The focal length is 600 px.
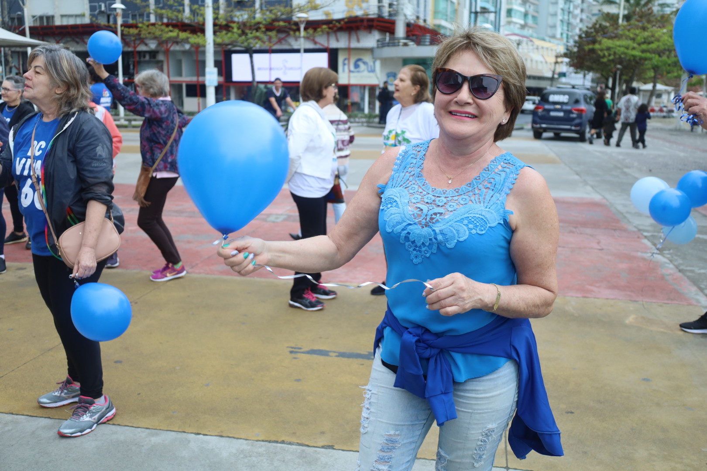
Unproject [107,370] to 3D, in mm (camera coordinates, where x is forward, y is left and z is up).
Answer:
(3793, 1570, -858)

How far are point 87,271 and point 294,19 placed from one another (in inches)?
1261

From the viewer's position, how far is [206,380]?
3676 millimetres

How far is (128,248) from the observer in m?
6.69

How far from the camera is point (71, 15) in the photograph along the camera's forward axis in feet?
123

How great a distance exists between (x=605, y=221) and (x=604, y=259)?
209 centimetres

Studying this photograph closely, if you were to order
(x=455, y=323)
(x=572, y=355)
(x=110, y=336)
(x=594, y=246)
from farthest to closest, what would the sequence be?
(x=594, y=246), (x=572, y=355), (x=110, y=336), (x=455, y=323)

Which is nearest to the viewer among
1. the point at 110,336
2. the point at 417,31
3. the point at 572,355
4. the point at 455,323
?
the point at 455,323

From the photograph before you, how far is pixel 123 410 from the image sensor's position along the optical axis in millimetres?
3305

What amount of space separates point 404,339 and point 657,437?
206 cm

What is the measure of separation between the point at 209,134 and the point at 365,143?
17.6 metres

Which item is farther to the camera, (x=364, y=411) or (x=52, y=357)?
(x=52, y=357)

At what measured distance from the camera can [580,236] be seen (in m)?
7.46

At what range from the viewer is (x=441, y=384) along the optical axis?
176 cm

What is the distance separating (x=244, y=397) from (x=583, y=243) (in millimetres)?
5057

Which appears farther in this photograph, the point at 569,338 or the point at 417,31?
the point at 417,31

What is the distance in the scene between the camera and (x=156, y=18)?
36781 mm

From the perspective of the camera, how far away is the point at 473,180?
1.81 meters

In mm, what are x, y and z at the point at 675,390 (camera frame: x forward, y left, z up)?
(3627, -1962, -946)

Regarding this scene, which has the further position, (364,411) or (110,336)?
(110,336)

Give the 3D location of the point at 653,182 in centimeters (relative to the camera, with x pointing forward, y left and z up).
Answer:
(475, -240, 42)

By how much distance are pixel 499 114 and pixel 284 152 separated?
2.27 feet

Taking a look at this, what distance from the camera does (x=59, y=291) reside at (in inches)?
117
